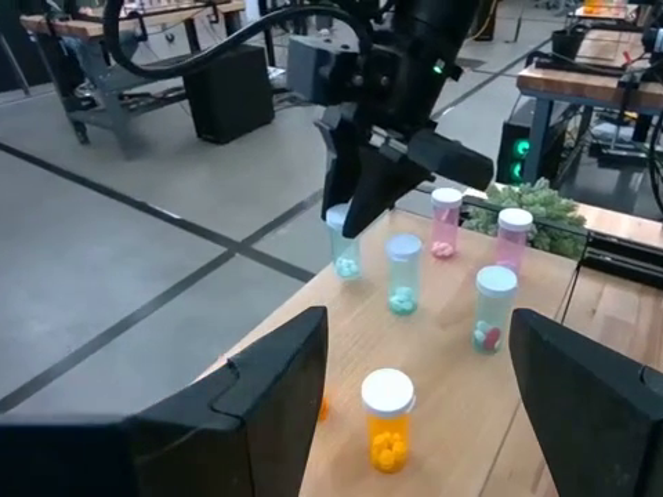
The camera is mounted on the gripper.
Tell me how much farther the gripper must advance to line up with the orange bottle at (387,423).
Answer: 3 inches more.
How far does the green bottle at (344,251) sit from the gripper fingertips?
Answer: The green bottle at (344,251) is 11 inches away.
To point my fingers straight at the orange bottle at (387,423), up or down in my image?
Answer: Should be down.
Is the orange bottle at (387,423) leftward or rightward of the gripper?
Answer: Looks like left.
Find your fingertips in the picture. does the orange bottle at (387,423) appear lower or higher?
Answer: In the picture, the orange bottle at (387,423) appears lower than the fingertips.
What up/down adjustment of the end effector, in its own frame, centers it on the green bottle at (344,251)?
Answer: Shift 3 inches down.
